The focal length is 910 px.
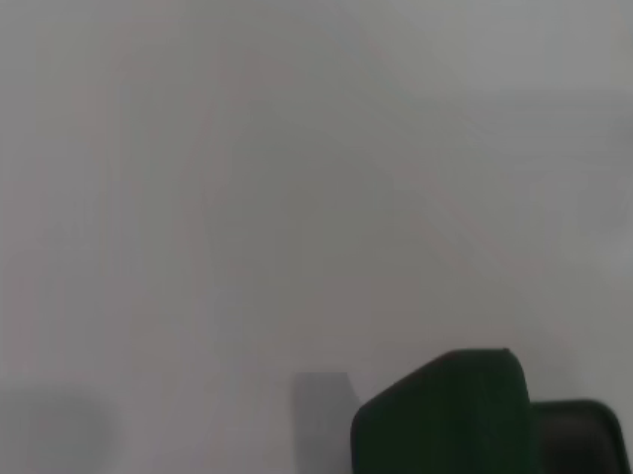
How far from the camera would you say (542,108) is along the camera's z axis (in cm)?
32.3

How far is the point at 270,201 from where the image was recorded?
293 mm

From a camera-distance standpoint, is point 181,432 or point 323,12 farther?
point 323,12

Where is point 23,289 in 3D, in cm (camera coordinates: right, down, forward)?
(-8.6, 1.5, 26.9)

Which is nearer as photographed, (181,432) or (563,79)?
(181,432)

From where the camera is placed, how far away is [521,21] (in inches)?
13.26

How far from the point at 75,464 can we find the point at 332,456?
72mm

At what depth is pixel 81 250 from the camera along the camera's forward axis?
277mm

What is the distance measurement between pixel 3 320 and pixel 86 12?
111 mm

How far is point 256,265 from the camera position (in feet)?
0.929

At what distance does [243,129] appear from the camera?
0.302m

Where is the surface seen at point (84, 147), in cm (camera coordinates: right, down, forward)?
(-7.4, -2.8, 29.0)

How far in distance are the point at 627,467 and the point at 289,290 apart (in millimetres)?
114

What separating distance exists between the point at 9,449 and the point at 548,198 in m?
0.187

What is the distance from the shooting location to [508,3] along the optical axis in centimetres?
34.0

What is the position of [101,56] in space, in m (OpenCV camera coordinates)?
(-0.071, -0.060, 0.305)

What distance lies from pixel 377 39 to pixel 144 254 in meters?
0.115

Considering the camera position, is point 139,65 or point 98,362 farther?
point 139,65

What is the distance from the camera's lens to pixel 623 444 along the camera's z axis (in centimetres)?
27.5

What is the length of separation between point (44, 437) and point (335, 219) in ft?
0.361

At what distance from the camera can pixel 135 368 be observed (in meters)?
0.265
